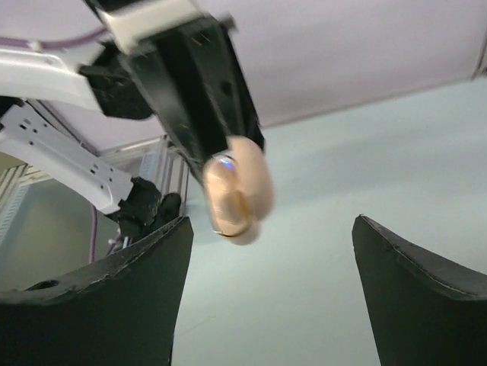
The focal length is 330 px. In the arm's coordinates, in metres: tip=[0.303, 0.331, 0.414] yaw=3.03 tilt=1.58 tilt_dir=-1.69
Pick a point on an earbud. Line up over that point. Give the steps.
Earbud: at (238, 184)
Where the gripper would land: below the picture
Gap right in the picture ≈ -0.019 m
Gap up in the picture ≈ 0.028 m
Picture right, in the arm's axes = (cos(yaw), sin(yaw)) = (cos(3.03), sin(3.03)) = (-0.994, 0.111)
Picture up, in the arm's axes = (-sin(yaw), cos(yaw)) = (-0.111, -0.994)
Move = gap right × picture right + gap up × picture up = -0.019 × (-0.994, 0.111) + 0.028 × (-0.111, -0.994) = (0.016, -0.030) m
Goal = tip + move = (0.303, 0.331) + (0.016, -0.030) = (0.319, 0.301) m
Distance to move = √(0.016² + (-0.030)²) = 0.034 m
Already lined up (within 0.02 m)? 0.034 ≥ 0.02, so no
